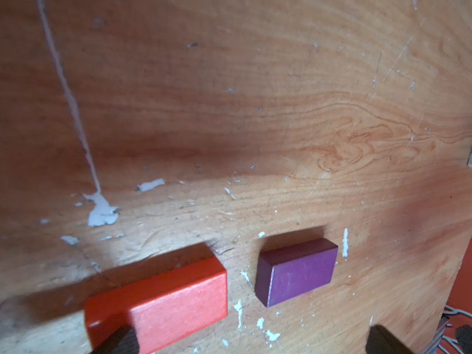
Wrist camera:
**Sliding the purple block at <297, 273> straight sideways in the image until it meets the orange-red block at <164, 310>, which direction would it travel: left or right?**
Left.

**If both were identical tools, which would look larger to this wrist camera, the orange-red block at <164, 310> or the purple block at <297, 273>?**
The orange-red block.

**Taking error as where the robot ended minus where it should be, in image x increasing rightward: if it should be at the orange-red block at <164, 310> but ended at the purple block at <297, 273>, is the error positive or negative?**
Positive.

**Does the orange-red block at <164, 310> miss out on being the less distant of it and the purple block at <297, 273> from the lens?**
No.

